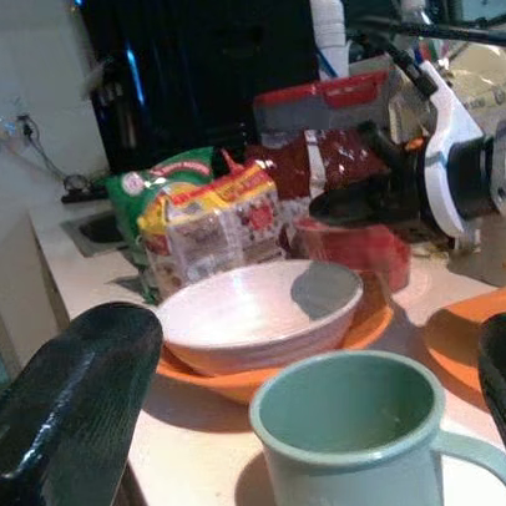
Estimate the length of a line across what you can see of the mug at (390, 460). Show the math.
True span ≈ 8.7 cm
Opposite edges: (277, 505), (460, 434)
Span in pixels = √((460 − 277)² + (505 − 434)²) = 196 px
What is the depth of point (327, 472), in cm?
20.1
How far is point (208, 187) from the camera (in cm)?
56.5
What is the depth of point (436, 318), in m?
0.414
